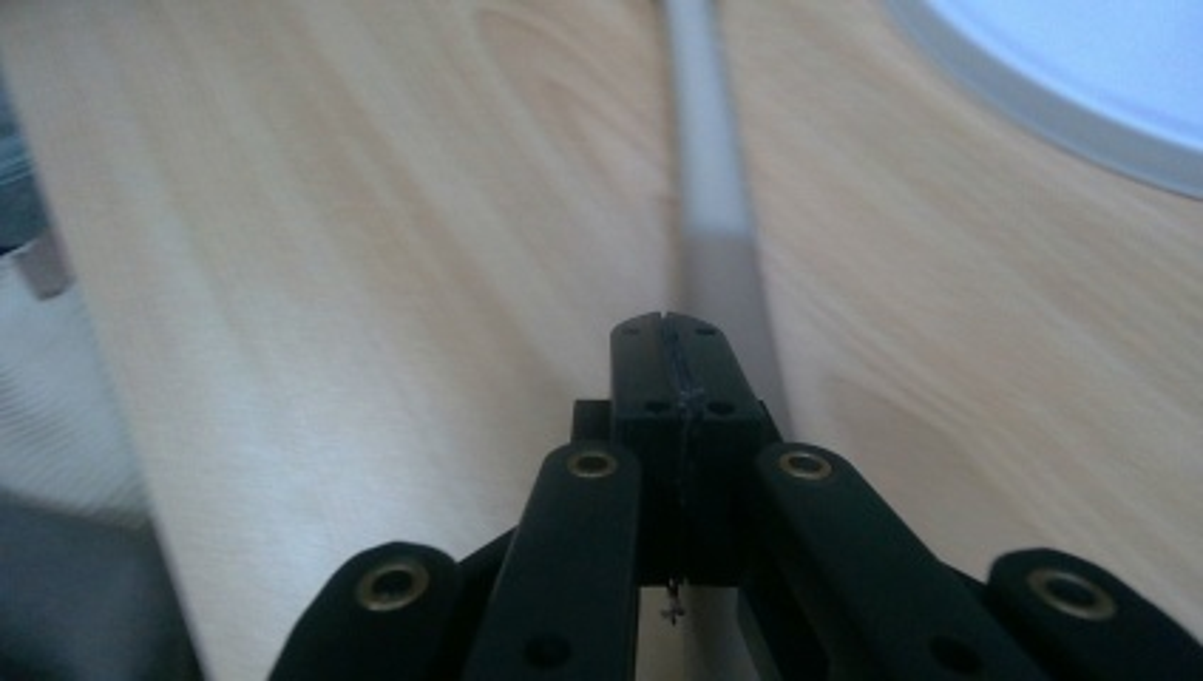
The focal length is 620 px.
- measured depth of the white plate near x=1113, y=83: 156 mm.
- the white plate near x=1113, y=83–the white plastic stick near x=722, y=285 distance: 117 mm.
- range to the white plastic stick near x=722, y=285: 139 mm.
